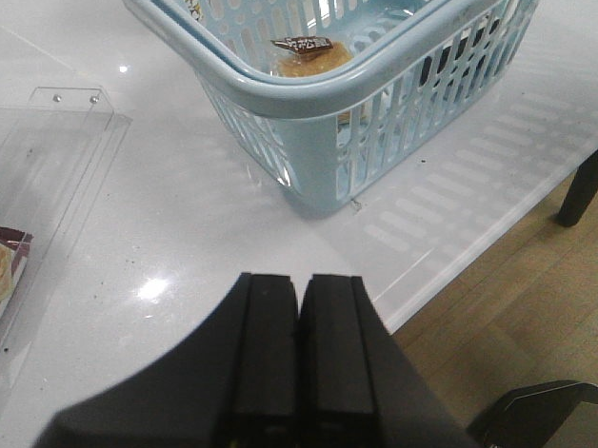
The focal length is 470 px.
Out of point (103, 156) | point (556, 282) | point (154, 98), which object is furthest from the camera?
point (556, 282)

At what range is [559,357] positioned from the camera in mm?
1097

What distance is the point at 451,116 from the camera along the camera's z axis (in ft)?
1.406

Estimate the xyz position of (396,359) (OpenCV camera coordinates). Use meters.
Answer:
(0.017, 0.024, 0.085)

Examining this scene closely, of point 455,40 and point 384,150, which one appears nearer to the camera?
point 455,40

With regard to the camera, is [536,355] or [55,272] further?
[536,355]

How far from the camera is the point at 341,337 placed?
8.9 centimetres

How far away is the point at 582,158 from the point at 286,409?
428mm

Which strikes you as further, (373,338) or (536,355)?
(536,355)

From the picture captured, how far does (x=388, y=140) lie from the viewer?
365 millimetres

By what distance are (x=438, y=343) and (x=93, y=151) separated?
0.937m

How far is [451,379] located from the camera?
110.7 cm

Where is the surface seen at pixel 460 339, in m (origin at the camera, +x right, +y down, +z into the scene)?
(0.391, 0.278, 1.149)

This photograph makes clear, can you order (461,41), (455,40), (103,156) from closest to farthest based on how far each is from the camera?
1. (455,40)
2. (461,41)
3. (103,156)

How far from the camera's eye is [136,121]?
19.76 inches

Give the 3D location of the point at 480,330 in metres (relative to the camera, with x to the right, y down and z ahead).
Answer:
(0.441, 0.258, 1.152)

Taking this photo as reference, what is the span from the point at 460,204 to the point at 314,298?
330 millimetres

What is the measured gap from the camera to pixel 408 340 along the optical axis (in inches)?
45.87

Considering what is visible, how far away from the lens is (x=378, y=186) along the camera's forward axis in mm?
420

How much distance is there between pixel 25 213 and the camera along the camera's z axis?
45.9cm

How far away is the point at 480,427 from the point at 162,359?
114.1 centimetres

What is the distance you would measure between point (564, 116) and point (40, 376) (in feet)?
1.653

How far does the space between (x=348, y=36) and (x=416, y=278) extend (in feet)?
0.954
